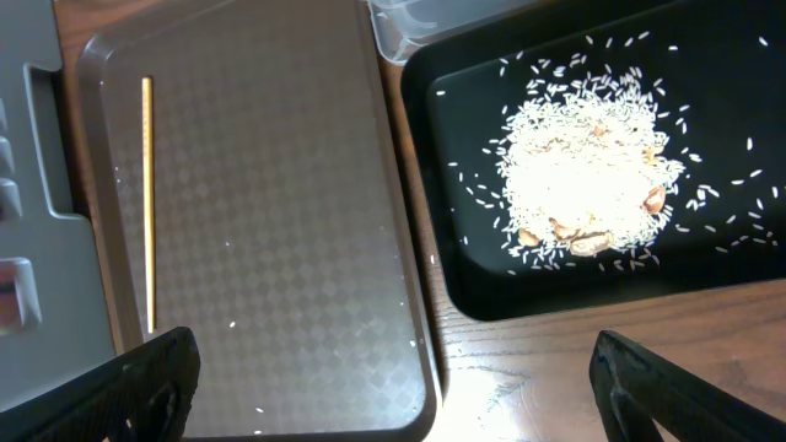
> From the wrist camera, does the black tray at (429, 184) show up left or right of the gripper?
right
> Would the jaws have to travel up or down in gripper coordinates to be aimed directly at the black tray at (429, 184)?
down
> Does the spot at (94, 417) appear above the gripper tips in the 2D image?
no
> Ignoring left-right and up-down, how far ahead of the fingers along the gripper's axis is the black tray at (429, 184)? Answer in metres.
0.208m
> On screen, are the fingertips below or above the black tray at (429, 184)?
below
